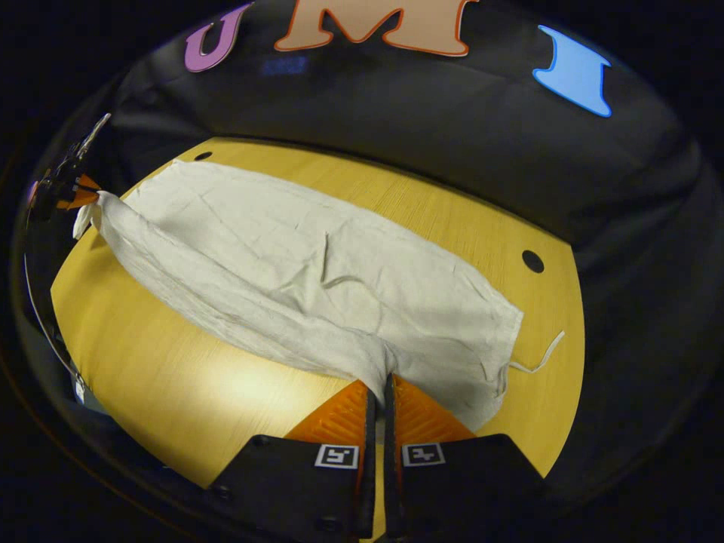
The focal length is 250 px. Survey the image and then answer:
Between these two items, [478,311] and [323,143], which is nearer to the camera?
[478,311]

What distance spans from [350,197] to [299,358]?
0.306 metres

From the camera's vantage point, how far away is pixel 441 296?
0.949 ft

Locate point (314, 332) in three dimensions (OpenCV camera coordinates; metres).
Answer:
(-0.045, 0.065, 0.216)

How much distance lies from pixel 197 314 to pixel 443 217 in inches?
15.92

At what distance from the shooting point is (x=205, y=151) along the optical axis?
46.5cm

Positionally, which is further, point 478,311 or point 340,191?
point 340,191

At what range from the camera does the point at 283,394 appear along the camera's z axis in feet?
0.675

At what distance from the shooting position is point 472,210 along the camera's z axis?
0.425 metres

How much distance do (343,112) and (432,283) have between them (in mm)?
370

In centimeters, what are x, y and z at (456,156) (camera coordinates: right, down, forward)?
(16.5, -23.6, 36.3)

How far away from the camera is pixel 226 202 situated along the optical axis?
0.354 m

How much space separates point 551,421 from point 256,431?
373 millimetres

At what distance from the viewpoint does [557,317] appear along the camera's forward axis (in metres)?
0.297

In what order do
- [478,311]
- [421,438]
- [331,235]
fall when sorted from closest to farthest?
[421,438], [478,311], [331,235]

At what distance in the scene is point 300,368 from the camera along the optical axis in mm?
218

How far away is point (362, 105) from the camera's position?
1.062 feet

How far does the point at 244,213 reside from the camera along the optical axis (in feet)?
1.120

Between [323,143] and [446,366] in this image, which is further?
[323,143]

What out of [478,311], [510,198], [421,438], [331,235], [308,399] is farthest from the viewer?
[510,198]

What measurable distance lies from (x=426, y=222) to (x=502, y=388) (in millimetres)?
302

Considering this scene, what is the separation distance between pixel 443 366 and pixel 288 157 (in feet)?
1.729

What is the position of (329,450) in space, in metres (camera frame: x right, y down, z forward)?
(-0.013, 0.070, 0.061)
